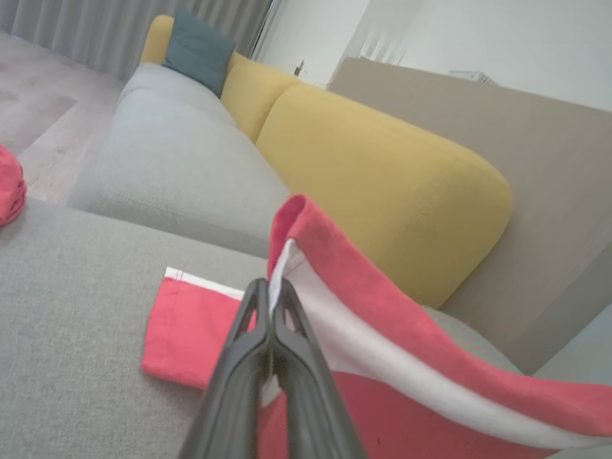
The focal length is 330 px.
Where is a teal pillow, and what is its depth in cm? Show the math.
Position in the image: (201, 46)
Edges: (171, 36), (227, 67)
Size in the image = √((227 − 171)² + (67 − 36)²) = 64 px
Real size ≈ 43.5 cm
Distance from the camera = focal length × real size ÷ size in the image = 330 × 43.5 ÷ 64 = 224.3 cm
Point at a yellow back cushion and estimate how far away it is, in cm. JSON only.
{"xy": [415, 198], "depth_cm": 70.5}
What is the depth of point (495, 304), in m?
0.789
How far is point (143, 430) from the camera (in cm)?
21.5
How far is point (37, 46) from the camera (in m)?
2.780
